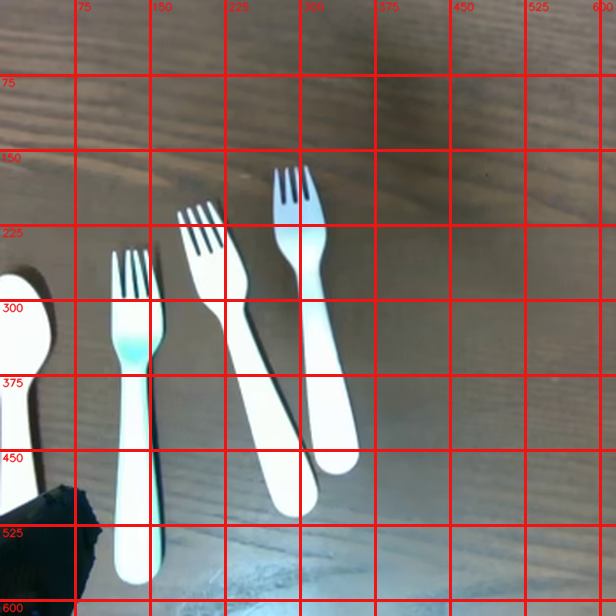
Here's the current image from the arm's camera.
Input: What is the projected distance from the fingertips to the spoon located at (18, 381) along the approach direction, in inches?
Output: 6.6in
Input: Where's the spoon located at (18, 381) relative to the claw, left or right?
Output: Left
